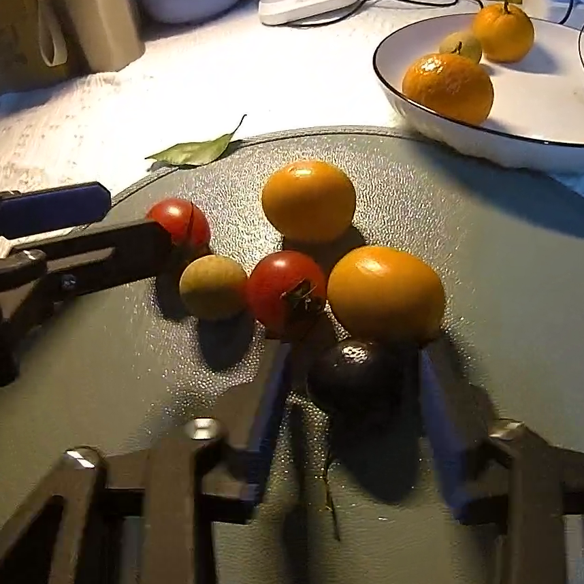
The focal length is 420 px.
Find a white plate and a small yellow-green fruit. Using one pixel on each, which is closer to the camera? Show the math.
White plate: at (544, 122), depth: about 20.4 cm
Small yellow-green fruit: at (212, 284), depth: about 13.7 cm
Depths: 13.7 < 20.4
Closer: small yellow-green fruit
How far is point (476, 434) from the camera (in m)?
0.08
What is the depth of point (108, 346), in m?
0.15
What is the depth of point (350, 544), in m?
0.10
